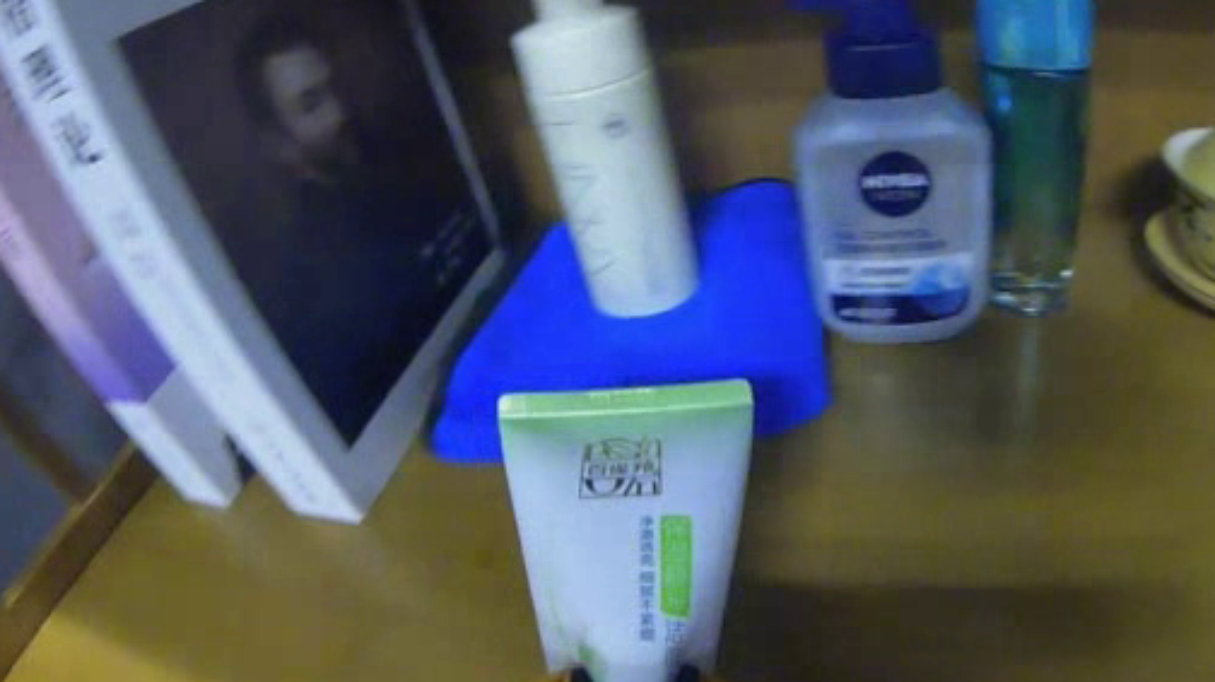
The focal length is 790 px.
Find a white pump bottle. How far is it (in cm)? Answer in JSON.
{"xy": [601, 121], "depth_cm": 24.8}
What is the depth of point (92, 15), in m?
0.15
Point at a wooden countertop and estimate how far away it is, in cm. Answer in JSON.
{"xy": [1134, 603], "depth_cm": 17.3}
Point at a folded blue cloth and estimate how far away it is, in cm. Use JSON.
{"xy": [750, 338], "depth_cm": 26.4}
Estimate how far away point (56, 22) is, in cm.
14.3
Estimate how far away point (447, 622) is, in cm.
22.2
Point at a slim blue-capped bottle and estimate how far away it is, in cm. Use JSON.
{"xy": [1032, 145], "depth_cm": 21.5}
